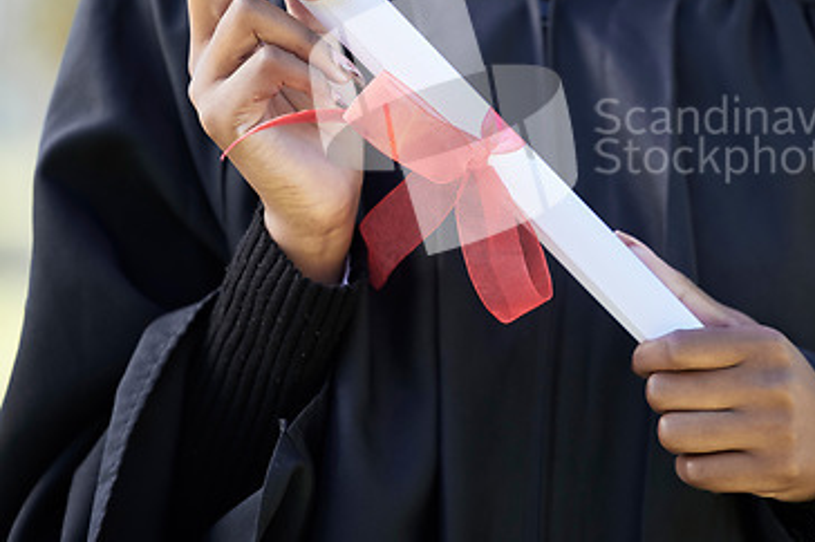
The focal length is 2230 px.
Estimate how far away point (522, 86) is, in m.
1.120
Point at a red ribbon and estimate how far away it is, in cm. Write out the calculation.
Pixel: (442, 193)
Endpoints: (354, 101), (545, 301)
Span in the image = sqrt((545 - 354)**2 + (301 - 101)**2) = 277 px
Real span ~ 12.8 cm
Distance = focal length * real span / span in the image = 2230 * 12.8 / 277 = 103.0 cm
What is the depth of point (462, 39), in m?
1.102
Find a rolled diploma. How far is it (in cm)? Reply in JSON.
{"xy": [466, 113], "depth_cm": 102.6}
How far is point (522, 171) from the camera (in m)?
1.017
